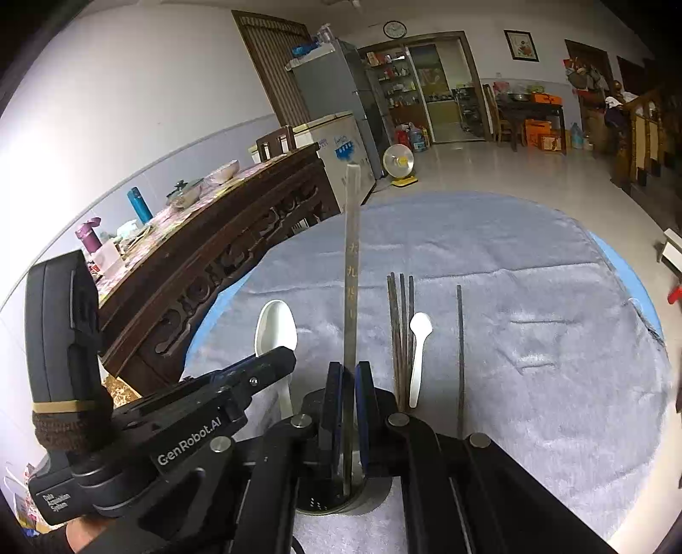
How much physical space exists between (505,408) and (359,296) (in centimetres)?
28.1

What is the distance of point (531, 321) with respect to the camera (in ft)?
0.93

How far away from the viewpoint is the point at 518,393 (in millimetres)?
227

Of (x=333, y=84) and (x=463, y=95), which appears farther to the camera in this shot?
(x=463, y=95)

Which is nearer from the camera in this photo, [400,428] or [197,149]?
[400,428]

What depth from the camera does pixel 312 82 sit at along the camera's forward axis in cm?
212.6

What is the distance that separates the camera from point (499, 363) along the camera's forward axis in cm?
26.2

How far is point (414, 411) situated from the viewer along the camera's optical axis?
259 mm

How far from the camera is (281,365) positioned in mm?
160

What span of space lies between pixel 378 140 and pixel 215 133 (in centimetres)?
185.6

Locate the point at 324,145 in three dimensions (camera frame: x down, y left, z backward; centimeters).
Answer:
(-111.1, 15.1, -164.3)

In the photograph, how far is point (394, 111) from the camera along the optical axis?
342.1 cm

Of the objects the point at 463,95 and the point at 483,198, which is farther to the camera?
the point at 463,95

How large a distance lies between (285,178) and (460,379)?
0.75 m

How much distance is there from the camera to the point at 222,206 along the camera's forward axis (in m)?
0.56

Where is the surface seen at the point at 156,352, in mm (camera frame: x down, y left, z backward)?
(107, 388, -426)

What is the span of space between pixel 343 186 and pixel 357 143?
0.68 m
